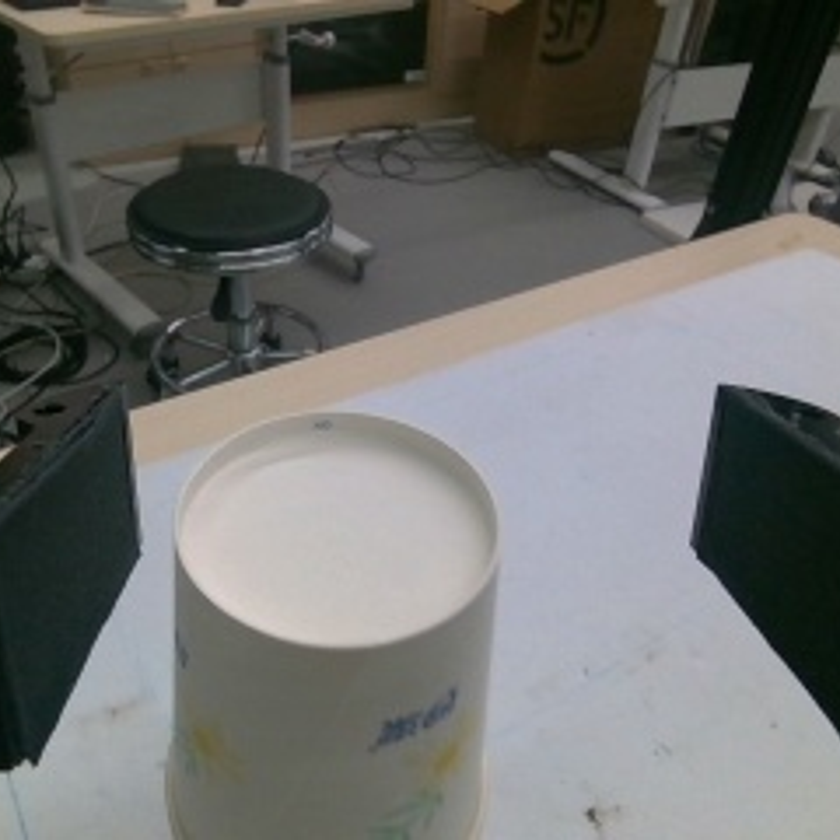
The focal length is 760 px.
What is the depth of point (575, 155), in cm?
250.4
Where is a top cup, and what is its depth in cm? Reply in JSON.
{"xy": [337, 631], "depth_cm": 10.6}
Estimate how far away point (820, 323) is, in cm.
52.6
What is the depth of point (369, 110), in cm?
270.0
